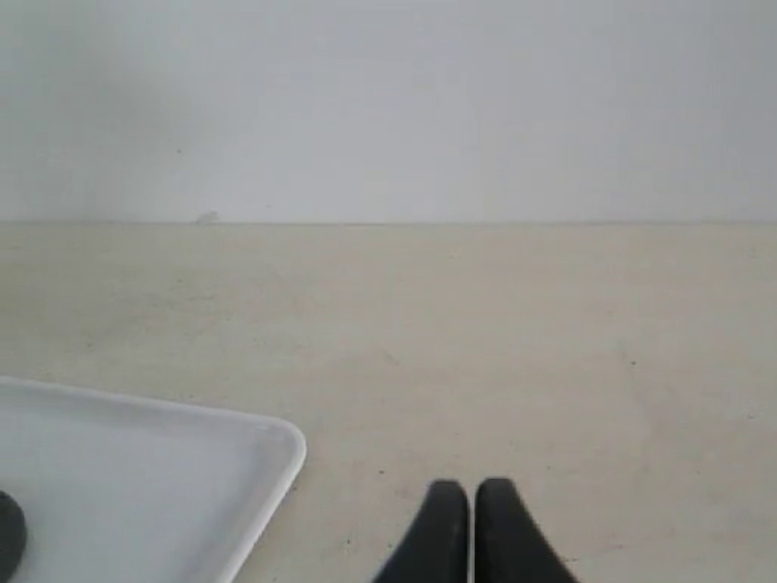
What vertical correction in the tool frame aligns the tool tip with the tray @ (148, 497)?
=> Down: 14.1 cm
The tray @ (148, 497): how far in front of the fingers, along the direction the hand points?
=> 22.9 cm
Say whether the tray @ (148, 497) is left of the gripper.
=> Yes
